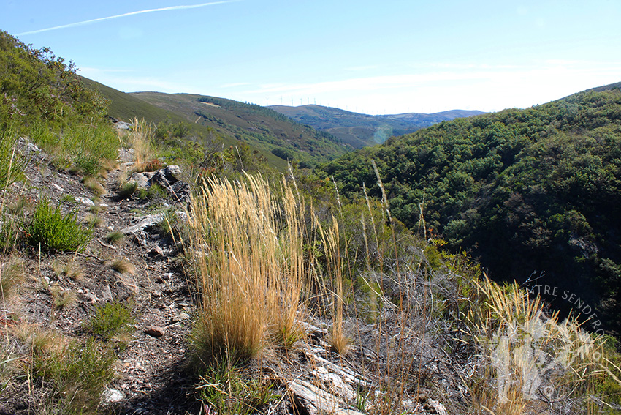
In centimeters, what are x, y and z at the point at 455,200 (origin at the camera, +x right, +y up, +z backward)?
(1490, 68, -3244)

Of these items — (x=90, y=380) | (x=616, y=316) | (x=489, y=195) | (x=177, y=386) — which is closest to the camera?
(x=90, y=380)

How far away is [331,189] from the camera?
7273 millimetres

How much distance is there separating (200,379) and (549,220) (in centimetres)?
3104

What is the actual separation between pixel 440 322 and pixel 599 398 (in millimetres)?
1037

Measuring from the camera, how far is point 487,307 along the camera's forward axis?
110 inches

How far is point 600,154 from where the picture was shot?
2928 centimetres

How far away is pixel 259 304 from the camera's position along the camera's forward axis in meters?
1.88

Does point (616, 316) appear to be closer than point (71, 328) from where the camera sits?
No

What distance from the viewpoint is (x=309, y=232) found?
14.2ft

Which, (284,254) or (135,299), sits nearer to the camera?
(284,254)

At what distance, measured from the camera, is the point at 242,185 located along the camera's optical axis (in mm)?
2461

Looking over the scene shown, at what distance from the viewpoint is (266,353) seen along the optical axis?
6.42 ft

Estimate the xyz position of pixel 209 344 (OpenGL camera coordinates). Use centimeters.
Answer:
(-62, -83, -193)

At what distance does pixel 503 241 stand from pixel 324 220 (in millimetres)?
28147

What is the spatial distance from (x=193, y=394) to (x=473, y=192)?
117 ft

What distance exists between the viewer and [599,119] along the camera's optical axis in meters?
35.3

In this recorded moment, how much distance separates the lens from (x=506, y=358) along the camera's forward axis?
6.23 ft

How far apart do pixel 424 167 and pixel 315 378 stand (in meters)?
37.8

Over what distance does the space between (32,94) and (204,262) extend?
807cm

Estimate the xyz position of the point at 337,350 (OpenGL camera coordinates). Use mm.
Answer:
(193, -1035, -2281)

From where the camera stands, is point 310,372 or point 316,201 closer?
point 310,372

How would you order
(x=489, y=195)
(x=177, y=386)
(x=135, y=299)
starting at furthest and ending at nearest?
(x=489, y=195), (x=135, y=299), (x=177, y=386)
